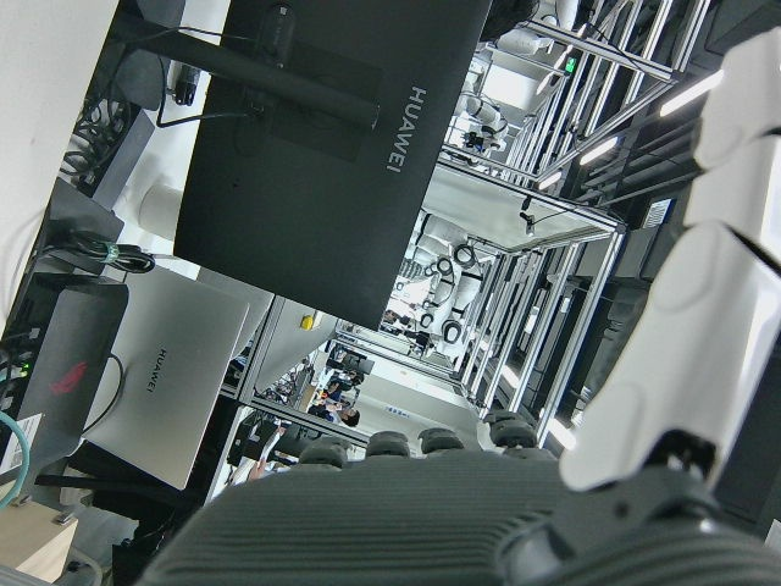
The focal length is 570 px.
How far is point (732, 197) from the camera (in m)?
0.083
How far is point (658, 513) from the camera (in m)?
0.070
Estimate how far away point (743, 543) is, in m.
0.068
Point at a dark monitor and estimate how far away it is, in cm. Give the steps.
Location: (302, 202)
Edge pixels: (209, 88), (434, 165)
Apparent size = sqrt((434 - 209)^2 + (165 - 88)^2) = 238 px
Actual size: about 31.5 cm
Distance = focal length * actual size / apparent size = 570 * 31.5 / 238 = 75.4 cm
